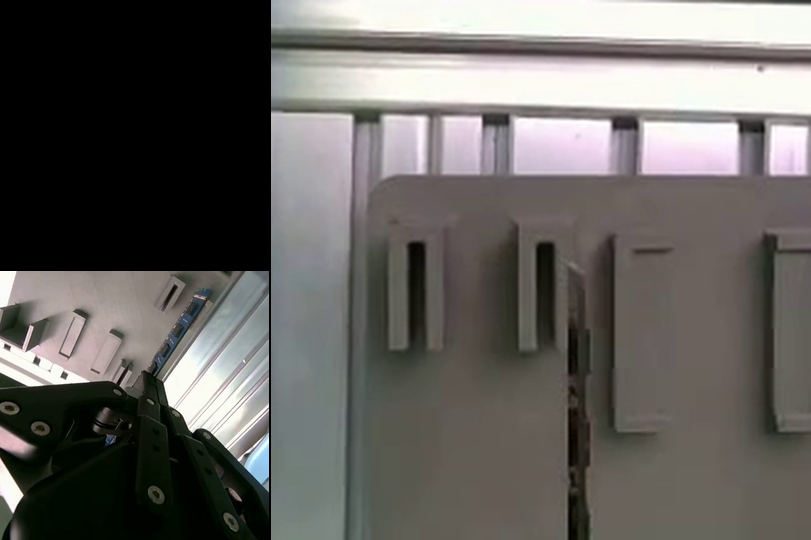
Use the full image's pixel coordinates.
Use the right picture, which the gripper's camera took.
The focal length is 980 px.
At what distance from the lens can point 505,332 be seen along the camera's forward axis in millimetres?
296

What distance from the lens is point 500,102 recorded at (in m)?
0.30

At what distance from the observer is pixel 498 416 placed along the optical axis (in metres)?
0.30

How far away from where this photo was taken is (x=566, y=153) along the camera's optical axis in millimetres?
299

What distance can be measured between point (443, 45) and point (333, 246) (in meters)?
0.07

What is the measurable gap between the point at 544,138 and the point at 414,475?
110 mm

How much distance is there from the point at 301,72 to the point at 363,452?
0.389 ft

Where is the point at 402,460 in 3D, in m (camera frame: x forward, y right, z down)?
(0.298, -0.042, 0.058)

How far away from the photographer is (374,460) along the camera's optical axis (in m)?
0.30

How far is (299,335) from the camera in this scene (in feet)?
0.98

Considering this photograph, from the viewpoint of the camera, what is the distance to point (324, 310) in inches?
11.76

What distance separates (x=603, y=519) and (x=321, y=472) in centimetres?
8.8

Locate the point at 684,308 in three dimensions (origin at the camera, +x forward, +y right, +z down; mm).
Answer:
(297, 43, 11)

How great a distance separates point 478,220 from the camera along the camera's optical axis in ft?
0.96

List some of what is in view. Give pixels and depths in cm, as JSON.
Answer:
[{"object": "grey slotted holder", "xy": [716, 534], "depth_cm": 30.2}]
